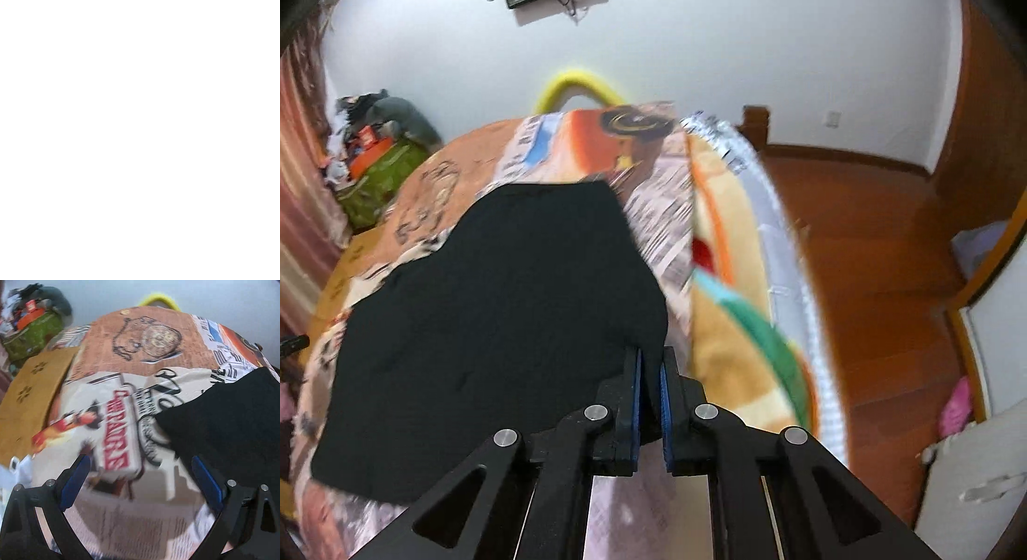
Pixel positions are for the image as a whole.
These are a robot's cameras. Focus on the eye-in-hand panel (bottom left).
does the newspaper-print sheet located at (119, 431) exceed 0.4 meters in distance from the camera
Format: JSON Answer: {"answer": false}
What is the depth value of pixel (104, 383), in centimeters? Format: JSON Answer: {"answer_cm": 30.4}
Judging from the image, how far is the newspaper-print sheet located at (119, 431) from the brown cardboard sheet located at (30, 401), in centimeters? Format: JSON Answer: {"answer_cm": 34.9}
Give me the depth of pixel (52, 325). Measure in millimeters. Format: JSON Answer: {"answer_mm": 805}
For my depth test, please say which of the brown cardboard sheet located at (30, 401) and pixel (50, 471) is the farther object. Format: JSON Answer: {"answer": "brown cardboard sheet located at (30, 401)"}
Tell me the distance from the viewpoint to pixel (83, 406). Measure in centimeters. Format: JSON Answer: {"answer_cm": 25.6}
